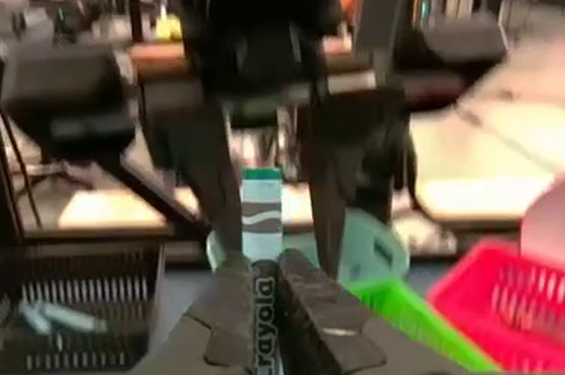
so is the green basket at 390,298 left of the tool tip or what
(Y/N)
N
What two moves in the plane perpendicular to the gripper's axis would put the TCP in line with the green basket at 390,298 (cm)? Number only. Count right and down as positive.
11.8, 14.3
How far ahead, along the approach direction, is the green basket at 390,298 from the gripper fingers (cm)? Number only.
22.1
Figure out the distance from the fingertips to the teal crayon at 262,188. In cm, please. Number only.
2.1
